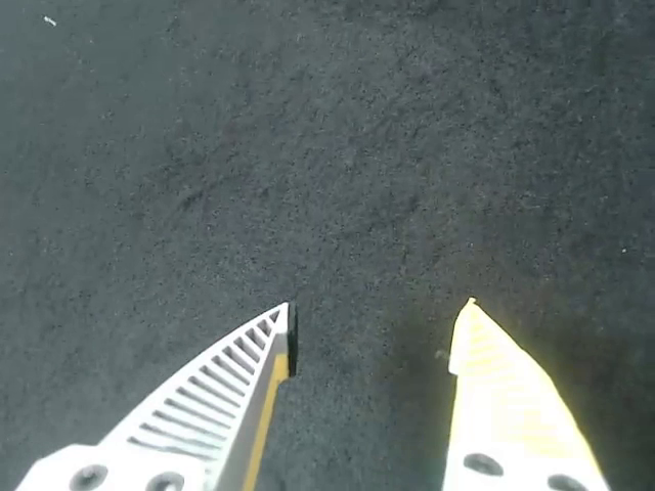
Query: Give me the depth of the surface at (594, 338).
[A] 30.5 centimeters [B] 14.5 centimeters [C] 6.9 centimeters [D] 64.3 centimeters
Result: B
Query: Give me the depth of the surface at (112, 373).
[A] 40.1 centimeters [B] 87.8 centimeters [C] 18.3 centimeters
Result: C
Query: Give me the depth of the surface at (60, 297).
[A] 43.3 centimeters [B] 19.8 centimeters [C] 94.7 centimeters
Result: B
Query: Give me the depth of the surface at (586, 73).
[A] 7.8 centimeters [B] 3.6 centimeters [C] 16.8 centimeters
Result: C
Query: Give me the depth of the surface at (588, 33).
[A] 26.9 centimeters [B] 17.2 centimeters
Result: B
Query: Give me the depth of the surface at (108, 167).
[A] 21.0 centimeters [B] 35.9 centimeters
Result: A
